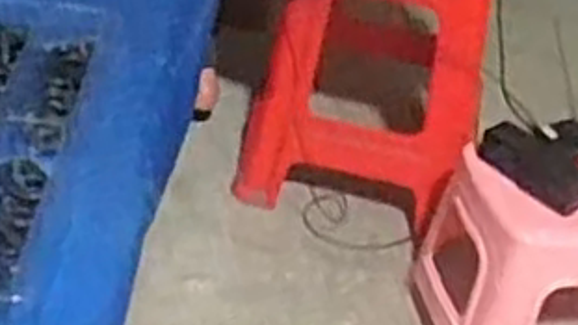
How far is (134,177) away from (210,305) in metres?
1.006

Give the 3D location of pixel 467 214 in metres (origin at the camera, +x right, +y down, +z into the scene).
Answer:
(0.254, 0.073, 1.595)

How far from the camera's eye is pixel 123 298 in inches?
25.83

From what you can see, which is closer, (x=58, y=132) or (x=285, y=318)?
(x=58, y=132)

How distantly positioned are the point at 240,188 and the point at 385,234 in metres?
0.260

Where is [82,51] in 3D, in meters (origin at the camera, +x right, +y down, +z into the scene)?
(-0.159, -0.086, 0.851)

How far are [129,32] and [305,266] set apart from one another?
98.3 cm

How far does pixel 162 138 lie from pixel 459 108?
3.418ft

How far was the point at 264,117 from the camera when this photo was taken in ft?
5.961

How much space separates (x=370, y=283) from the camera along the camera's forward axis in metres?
1.815

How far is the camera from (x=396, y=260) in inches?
72.89

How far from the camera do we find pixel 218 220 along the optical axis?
6.134 feet

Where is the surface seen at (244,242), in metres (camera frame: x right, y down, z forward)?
(-0.074, 0.131, 1.842)

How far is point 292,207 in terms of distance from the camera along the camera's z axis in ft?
6.265

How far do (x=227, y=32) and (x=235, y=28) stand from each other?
0.018m

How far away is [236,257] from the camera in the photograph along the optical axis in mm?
1817

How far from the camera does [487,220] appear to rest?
156.0 centimetres

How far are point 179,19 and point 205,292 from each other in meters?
0.858

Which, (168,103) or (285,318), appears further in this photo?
(285,318)

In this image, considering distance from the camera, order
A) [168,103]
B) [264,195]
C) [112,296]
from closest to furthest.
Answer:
[112,296], [168,103], [264,195]

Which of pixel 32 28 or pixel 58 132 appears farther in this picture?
pixel 32 28

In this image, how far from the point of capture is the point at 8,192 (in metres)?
0.703

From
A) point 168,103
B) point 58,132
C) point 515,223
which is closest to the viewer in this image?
point 58,132
